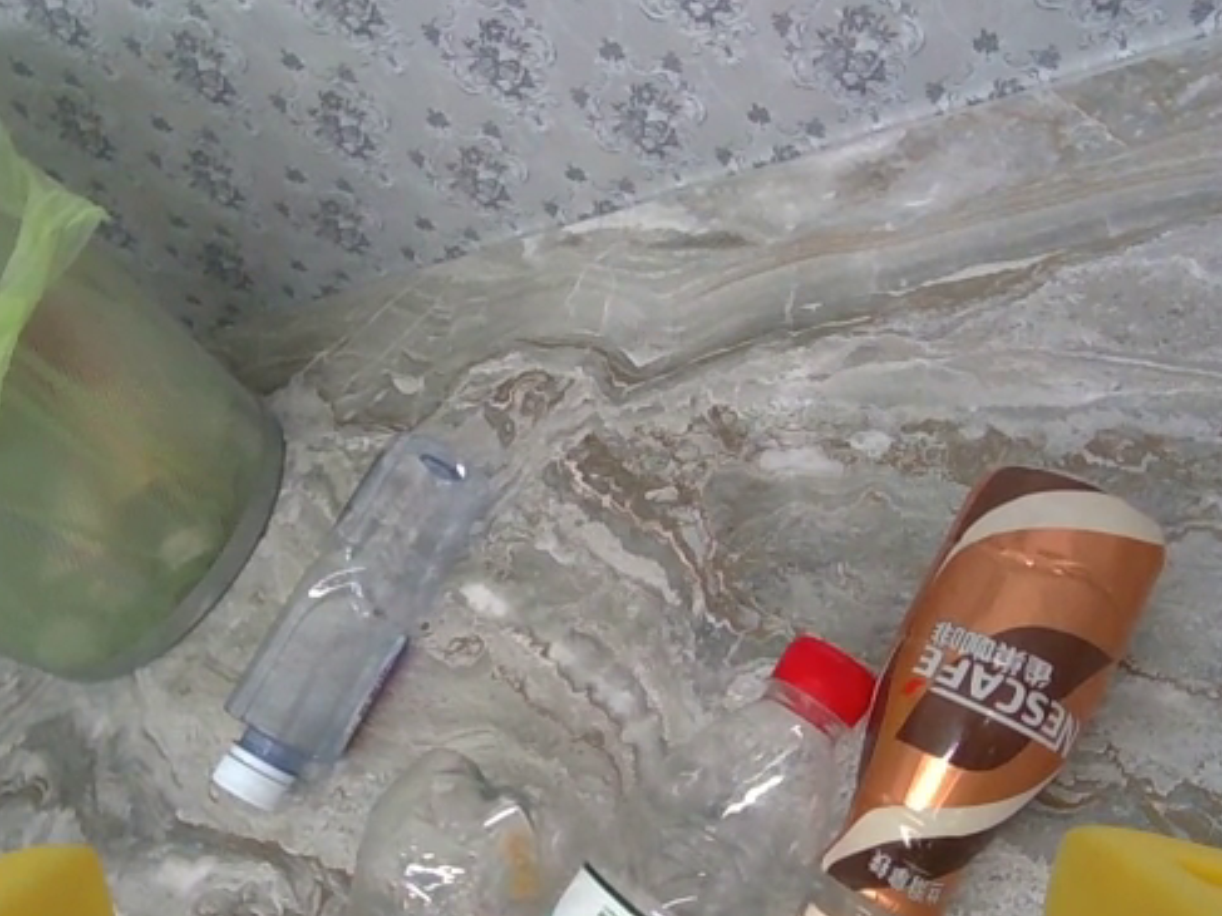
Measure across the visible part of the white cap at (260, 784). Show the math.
Actual size ≈ 3.0 cm
Opposite edges: (221, 763), (283, 797)
Size in the image = √((283 - 221)² + (797 - 763)²) = 71 px
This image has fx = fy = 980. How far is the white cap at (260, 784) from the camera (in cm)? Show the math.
Depth = focal length × actual size / size in the image = 980 × 3.0 / 71 = 41.4 cm
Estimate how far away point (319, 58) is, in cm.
55.1
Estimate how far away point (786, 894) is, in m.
0.301
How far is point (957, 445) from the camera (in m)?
0.381
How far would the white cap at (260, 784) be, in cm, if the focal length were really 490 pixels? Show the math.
Depth = focal length × actual size / size in the image = 490 × 3.0 / 71 = 20.7 cm
